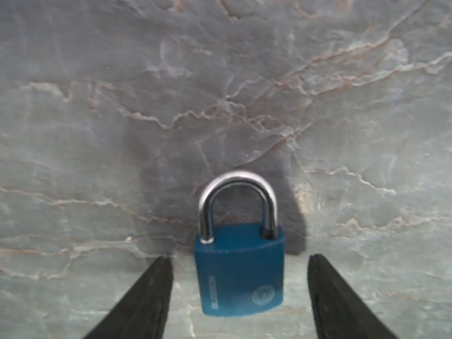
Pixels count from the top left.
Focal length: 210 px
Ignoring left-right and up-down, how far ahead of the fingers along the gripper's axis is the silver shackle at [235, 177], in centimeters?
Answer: 1.0 centimeters
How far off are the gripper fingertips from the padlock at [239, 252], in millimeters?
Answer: 16 millimeters
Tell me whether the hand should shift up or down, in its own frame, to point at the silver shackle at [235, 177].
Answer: up
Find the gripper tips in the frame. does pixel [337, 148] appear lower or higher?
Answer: higher
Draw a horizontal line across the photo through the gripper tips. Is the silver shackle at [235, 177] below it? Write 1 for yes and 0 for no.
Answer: 0
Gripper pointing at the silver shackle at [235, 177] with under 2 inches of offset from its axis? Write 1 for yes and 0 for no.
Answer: 1
